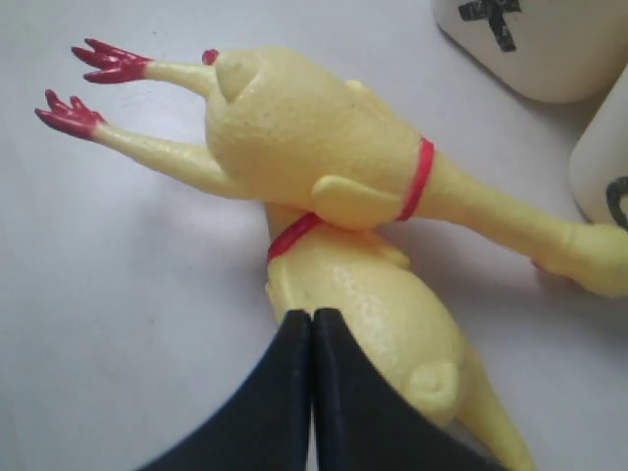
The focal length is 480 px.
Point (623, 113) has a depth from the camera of 0.25 m.
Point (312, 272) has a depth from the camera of 0.26 m.
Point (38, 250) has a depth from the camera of 0.33 m.
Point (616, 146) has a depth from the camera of 0.26 m.
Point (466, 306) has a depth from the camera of 0.30 m.
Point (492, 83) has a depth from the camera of 0.37 m.
